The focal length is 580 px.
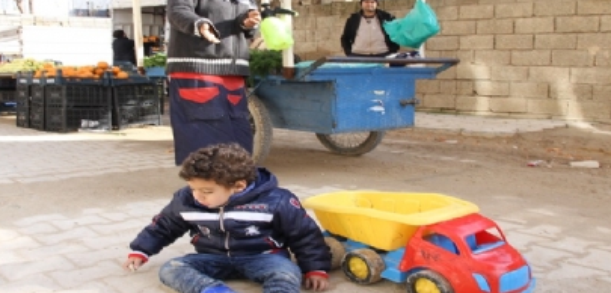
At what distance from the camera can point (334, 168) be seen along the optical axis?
19.0 ft

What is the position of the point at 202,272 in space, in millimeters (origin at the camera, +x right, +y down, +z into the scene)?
(-455, 557, 2583)

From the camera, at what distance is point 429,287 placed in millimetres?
2389

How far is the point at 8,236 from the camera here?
3.44m

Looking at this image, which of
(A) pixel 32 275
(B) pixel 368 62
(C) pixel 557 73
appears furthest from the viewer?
(C) pixel 557 73

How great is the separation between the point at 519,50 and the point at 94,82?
245 inches

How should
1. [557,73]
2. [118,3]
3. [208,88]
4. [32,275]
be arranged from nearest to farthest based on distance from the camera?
[32,275] < [208,88] < [557,73] < [118,3]

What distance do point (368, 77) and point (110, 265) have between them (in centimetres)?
293

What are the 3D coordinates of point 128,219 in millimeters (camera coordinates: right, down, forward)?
(-1163, 480, 3818)

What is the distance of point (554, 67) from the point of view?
26.0 ft

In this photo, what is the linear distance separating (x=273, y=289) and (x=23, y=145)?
6060 millimetres

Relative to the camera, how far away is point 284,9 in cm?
410

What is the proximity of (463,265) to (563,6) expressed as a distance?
6548 millimetres

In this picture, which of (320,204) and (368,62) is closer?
(320,204)

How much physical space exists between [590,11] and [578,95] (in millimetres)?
1113

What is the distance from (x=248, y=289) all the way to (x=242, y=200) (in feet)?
1.51

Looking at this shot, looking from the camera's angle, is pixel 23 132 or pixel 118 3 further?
pixel 118 3

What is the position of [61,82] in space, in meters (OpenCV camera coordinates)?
(-3.59, -0.94, 8.41)

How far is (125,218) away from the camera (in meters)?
3.86

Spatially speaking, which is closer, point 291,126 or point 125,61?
point 291,126

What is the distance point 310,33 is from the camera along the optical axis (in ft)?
35.7

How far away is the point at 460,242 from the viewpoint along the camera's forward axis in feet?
7.72

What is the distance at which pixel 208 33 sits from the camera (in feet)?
10.5
